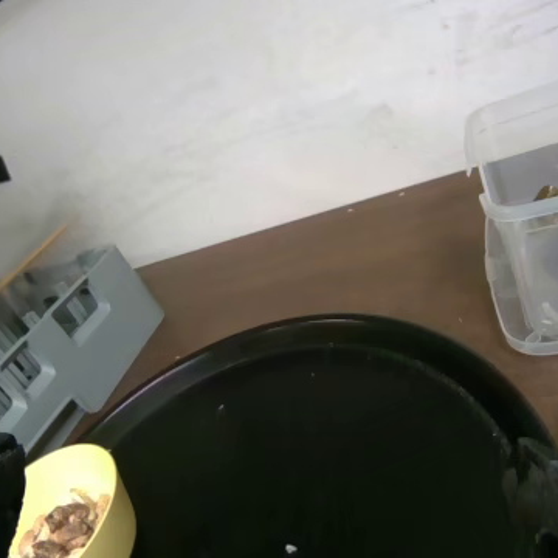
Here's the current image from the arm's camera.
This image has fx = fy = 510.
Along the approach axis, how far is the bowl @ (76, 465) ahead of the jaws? approx. 7.4 in
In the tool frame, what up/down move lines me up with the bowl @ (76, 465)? down: 7.5 in
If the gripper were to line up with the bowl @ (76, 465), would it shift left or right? left
